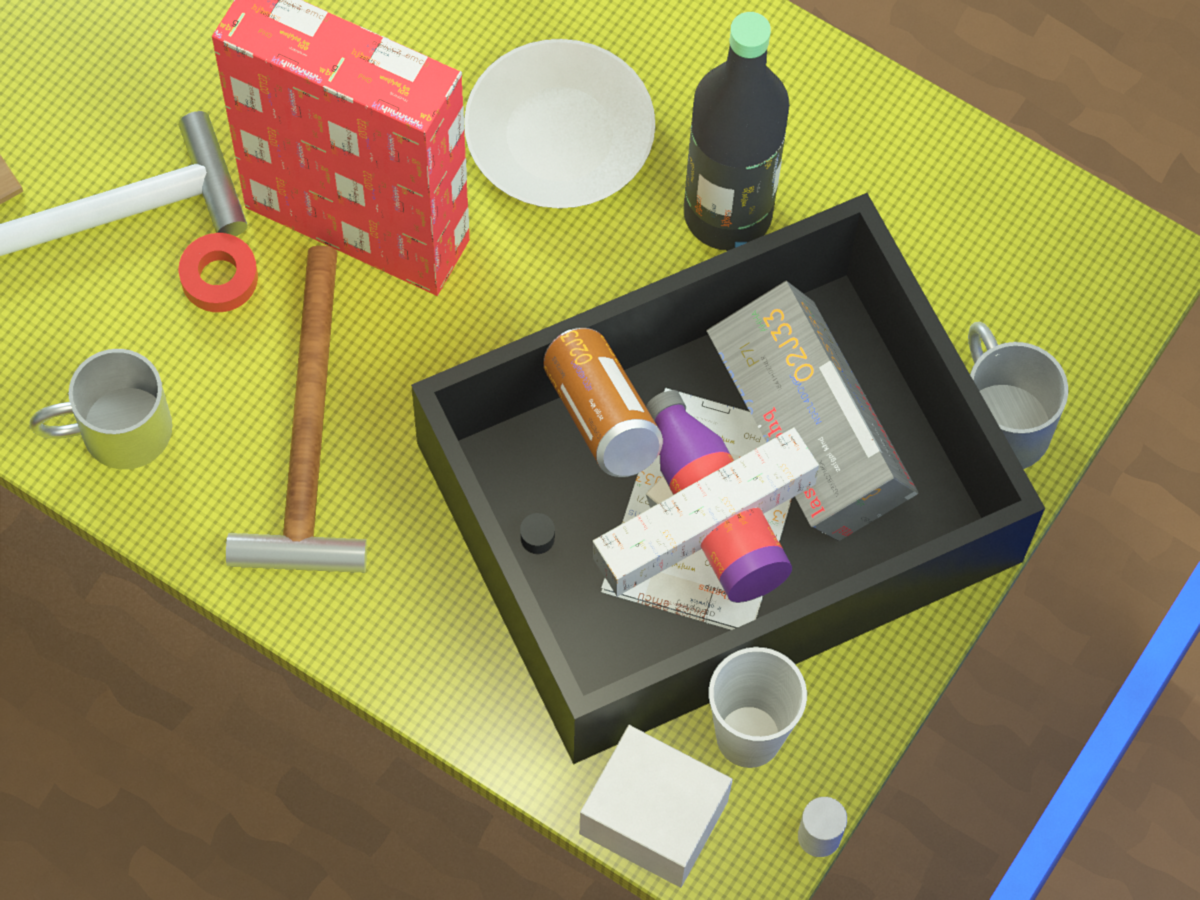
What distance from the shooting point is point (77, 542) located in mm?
3468

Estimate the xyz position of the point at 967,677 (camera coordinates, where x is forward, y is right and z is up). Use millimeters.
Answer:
(3426, 410, -254)

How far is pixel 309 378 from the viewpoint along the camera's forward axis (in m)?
2.497

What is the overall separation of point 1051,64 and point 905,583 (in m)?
1.500

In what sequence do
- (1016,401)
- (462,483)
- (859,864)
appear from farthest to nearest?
(859,864) → (1016,401) → (462,483)

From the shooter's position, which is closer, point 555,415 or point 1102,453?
point 555,415

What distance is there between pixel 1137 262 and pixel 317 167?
2.272ft

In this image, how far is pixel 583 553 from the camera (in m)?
2.467

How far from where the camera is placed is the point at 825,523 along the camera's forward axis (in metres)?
2.415

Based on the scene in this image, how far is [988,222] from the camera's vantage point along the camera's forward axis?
8.498ft

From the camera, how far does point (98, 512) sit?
2477mm

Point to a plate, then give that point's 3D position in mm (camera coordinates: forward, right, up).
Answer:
(559, 123), at (2615, -34, 278)

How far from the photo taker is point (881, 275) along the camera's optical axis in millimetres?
2473

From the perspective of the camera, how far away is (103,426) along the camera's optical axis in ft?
8.206

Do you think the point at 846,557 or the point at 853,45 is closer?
the point at 846,557

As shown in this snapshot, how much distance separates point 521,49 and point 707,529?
0.503 m

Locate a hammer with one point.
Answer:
(305, 448)

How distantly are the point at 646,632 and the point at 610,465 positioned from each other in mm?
180

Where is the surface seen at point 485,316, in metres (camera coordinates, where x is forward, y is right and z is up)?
(2.549, -0.095, 0.111)
